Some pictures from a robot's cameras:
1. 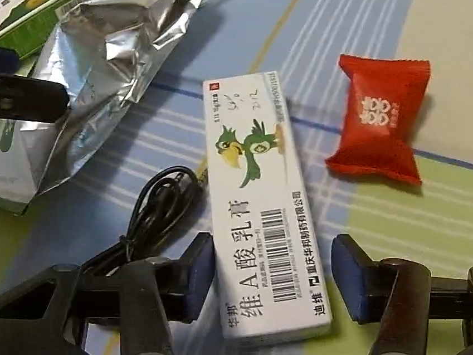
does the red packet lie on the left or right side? right
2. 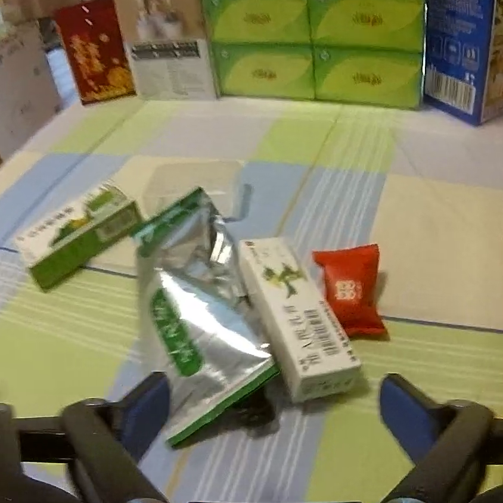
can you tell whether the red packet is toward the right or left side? right
